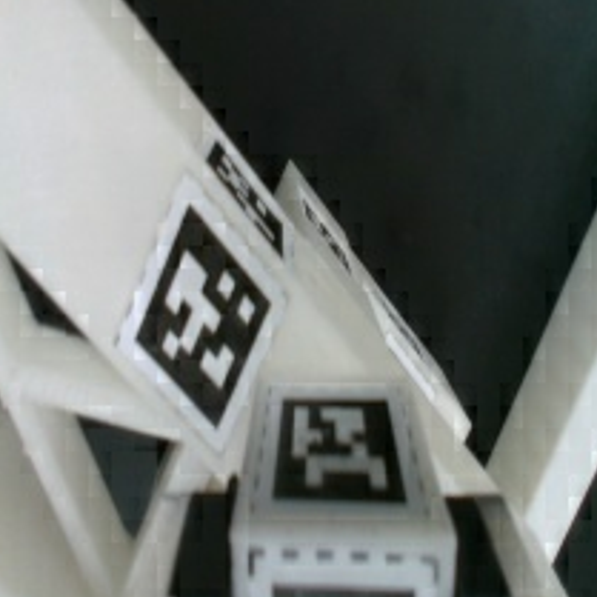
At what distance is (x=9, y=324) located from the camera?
105 millimetres

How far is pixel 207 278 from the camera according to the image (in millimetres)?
94

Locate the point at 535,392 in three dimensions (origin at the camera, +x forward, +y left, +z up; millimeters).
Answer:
(207, -108, -24)

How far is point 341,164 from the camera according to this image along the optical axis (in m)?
0.19

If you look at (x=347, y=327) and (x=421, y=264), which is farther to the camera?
(x=421, y=264)

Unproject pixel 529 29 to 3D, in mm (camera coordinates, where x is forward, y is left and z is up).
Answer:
(184, -94, 62)

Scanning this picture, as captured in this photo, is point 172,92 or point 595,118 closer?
point 172,92

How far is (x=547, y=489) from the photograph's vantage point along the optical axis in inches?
7.60

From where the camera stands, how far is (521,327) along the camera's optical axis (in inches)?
8.22

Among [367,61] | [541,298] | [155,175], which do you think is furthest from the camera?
[541,298]

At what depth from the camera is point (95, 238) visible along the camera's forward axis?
0.09 metres

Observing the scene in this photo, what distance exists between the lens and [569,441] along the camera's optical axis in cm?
18.9

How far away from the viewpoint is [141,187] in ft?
0.30

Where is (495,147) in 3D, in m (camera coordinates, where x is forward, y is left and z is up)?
(0.192, -0.084, 0.036)

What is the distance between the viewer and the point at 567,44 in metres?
0.19

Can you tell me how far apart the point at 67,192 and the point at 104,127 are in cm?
1.1

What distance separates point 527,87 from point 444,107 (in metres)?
0.04

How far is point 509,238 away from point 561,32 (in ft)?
0.17

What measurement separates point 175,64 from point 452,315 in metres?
0.13

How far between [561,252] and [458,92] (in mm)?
66

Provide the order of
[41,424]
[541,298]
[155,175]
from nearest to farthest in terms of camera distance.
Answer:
1. [155,175]
2. [41,424]
3. [541,298]

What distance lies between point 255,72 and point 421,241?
0.08m

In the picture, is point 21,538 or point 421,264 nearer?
point 21,538
